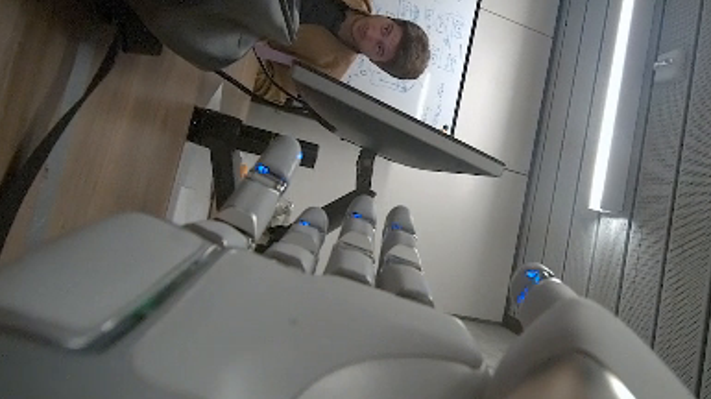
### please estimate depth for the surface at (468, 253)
Estimated at 99.9 in.

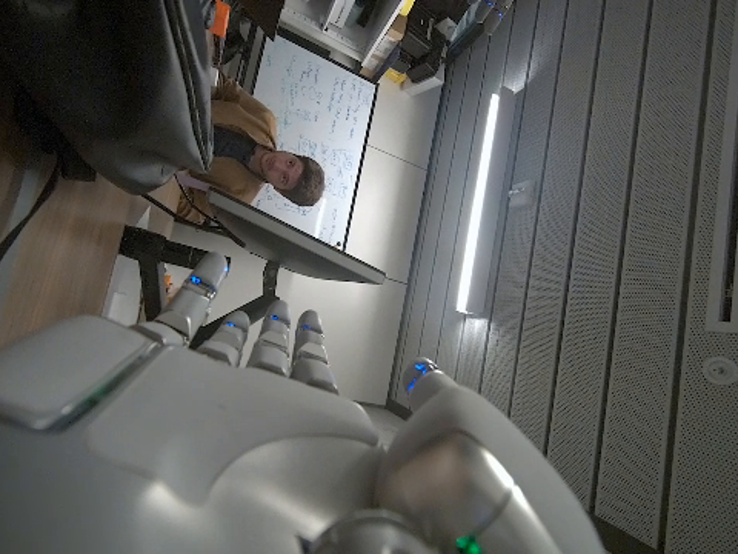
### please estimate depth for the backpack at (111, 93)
Estimated at 7.1 in.

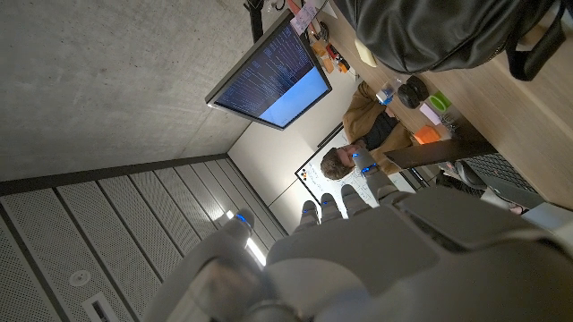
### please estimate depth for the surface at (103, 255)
Estimated at 44.7 in.

